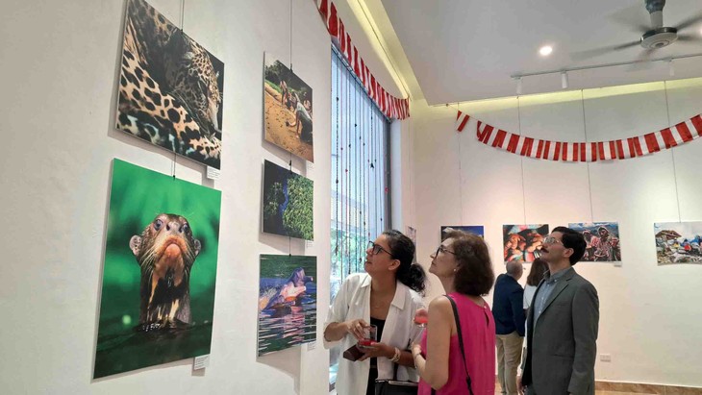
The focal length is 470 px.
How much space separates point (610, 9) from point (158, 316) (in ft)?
15.4

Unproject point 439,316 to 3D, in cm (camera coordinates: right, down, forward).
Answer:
(33, 44, 170)

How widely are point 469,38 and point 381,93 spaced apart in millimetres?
1152

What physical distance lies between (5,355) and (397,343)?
1.43 metres

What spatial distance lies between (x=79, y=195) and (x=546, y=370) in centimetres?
247

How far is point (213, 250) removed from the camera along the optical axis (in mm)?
2059

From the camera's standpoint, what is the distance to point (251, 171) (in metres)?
2.44

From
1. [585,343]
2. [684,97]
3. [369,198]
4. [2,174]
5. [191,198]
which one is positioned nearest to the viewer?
[2,174]

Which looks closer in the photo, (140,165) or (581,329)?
(140,165)

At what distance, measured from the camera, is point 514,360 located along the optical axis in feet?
16.5

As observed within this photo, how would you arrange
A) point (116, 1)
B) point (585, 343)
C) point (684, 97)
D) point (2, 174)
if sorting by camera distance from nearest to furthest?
point (2, 174)
point (116, 1)
point (585, 343)
point (684, 97)

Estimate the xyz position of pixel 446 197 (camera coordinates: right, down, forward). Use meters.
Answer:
(1.51, 0.00, 7.37)

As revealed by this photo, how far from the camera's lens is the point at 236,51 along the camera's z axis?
7.79ft

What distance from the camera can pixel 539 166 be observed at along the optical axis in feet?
23.0

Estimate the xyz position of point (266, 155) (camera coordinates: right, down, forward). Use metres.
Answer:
(-0.47, -0.24, 2.61)

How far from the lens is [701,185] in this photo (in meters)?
6.32

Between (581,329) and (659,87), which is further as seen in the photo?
(659,87)

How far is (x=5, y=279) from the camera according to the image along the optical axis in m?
1.22

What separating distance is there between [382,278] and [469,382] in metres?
0.67

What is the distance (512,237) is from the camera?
693 centimetres

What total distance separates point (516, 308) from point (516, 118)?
348cm

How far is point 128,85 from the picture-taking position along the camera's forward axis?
1.63 meters

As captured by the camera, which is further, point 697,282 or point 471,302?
point 697,282
